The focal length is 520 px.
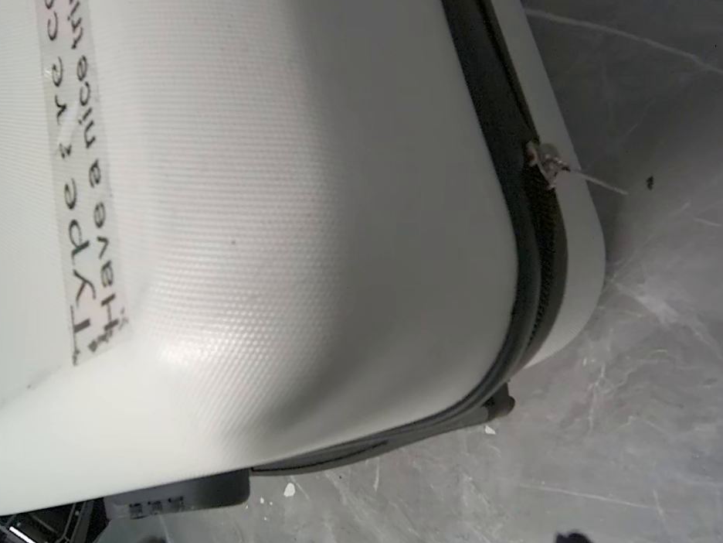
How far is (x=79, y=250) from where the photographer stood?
0.389 feet

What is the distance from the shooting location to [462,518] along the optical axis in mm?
290

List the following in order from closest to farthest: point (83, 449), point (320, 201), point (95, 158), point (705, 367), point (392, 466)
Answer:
point (320, 201)
point (95, 158)
point (83, 449)
point (705, 367)
point (392, 466)

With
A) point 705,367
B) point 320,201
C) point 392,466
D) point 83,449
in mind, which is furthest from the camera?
point 392,466

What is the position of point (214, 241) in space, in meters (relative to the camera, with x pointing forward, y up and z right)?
(0.091, 0.005, -0.026)

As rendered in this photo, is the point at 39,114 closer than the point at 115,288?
No

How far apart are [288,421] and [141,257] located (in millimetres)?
40

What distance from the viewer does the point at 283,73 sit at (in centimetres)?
9.4

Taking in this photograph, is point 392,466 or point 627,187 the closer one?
point 627,187

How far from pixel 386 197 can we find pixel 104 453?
3.73 inches

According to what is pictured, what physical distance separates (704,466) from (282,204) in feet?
0.714

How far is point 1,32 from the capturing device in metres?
0.165

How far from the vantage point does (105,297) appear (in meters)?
0.108

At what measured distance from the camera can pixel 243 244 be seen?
0.090 m

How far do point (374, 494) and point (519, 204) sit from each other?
25.0 cm

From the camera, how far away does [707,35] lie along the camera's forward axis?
22.2 cm

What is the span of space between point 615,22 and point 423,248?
0.209 m

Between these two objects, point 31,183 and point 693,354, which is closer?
point 31,183

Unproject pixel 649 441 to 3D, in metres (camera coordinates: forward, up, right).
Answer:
(0.231, -0.070, 0.126)

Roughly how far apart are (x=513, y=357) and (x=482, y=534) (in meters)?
0.181

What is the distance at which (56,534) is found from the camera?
0.331m

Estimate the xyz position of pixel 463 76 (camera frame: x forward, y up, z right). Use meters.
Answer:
(0.134, 0.047, 0.026)

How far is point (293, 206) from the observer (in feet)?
0.293
